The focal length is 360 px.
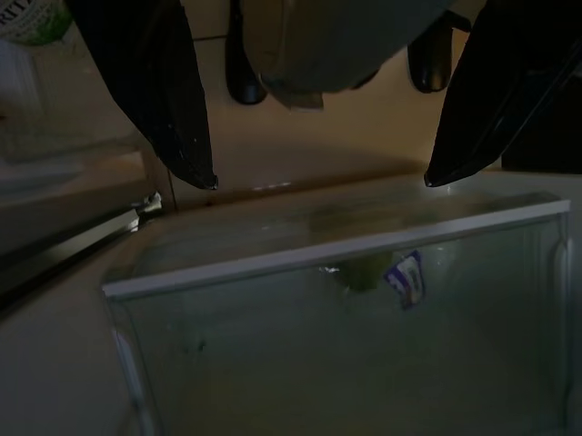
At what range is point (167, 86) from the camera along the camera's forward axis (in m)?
0.073

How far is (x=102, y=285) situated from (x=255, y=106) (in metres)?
0.421

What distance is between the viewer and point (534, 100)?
0.072 m

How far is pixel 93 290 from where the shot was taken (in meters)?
0.283

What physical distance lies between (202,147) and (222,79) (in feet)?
1.845

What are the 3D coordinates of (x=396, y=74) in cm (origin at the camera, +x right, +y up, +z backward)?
(18.5, 26.4, -63.2)

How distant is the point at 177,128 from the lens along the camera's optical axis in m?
0.078

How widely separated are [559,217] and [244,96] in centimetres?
46.9

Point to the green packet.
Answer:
[365,270]

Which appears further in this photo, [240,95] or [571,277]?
[240,95]

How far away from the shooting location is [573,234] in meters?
0.347

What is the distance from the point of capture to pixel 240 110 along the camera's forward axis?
2.021 ft

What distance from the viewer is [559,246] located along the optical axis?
35.8 cm

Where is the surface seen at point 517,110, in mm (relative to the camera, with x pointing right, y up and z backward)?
(47, 24, -75)

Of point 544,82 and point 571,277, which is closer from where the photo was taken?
point 544,82

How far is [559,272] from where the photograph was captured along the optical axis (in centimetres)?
36.4

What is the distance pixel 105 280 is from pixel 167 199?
13.28 inches
